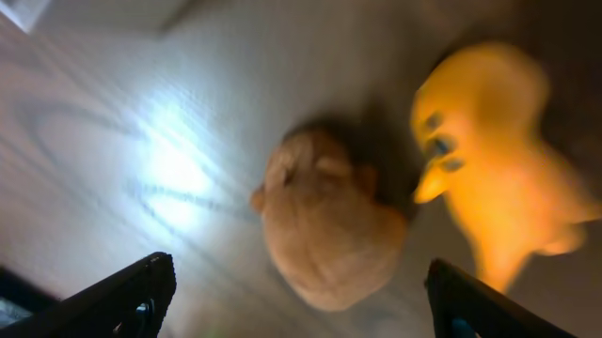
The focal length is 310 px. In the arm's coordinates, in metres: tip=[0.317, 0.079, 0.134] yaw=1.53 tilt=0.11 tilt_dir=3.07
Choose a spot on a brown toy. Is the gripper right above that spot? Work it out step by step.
Brown toy: at (335, 235)
Going straight down, the gripper lands at: (298, 173)
Offset right in the picture ≈ 0.021 m
Offset up in the picture ≈ -0.031 m
Picture right, in the arm's axes = (cos(yaw), sin(yaw)) = (cos(1.53), sin(1.53)) = (0.041, 0.999)
Picture up, in the arm's axes = (-sin(yaw), cos(yaw)) = (-0.999, 0.041)
Move = offset right × picture right + offset up × picture up = 0.021 × (0.041, 0.999) + (-0.031) × (-0.999, 0.041) = (0.032, 0.020) m
Goal = tip + move = (0.317, 0.079) + (0.032, 0.020) = (0.349, 0.099) m
Length of the move = √(0.032² + 0.020²) = 0.038 m
Lined up (within 0.02 m)? 0.038 ≥ 0.02, so no
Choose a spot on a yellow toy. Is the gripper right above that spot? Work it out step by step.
Yellow toy: at (519, 202)
Going straight down, the gripper lands at: (298, 173)
Offset right in the picture ≈ 0.131 m
Offset up in the picture ≈ -0.013 m
Picture right, in the arm's axes = (cos(yaw), sin(yaw)) = (cos(1.53), sin(1.53)) = (0.041, 0.999)
Picture up, in the arm's axes = (-sin(yaw), cos(yaw)) = (-0.999, 0.041)
Move = offset right × picture right + offset up × picture up = 0.131 × (0.041, 0.999) + (-0.013) × (-0.999, 0.041) = (0.018, 0.130) m
Goal = tip + move = (0.317, 0.079) + (0.018, 0.130) = (0.335, 0.209) m
Length of the move = √(0.018² + 0.130²) = 0.131 m
Lined up (within 0.02 m)? 0.131 ≥ 0.02, so no
